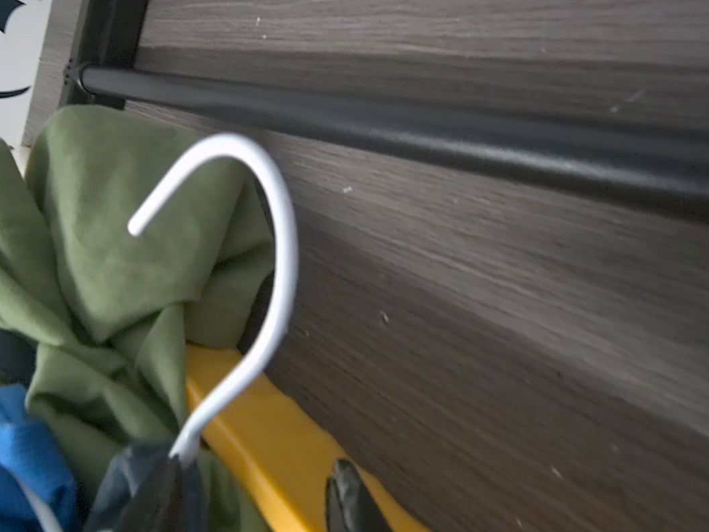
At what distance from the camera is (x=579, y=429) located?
0.484ft

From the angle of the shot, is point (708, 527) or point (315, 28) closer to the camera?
point (708, 527)

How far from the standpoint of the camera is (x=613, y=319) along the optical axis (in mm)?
144

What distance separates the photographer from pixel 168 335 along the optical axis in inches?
5.89

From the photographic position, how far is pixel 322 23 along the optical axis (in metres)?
0.209

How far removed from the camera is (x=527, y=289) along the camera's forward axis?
15.6 centimetres

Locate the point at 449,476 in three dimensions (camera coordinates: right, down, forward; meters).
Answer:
(0.029, 0.064, 0.166)

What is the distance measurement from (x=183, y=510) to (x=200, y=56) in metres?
0.257

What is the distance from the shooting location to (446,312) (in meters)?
0.170

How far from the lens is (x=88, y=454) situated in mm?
128

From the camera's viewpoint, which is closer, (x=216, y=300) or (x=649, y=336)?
(x=649, y=336)

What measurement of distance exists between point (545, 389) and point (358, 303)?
0.069 meters

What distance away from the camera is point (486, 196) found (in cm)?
16.4

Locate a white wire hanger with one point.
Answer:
[285, 268]

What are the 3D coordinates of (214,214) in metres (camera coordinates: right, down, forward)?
(-0.060, -0.020, 0.183)

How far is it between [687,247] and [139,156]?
185mm

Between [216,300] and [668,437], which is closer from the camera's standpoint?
[668,437]

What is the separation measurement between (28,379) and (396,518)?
138mm
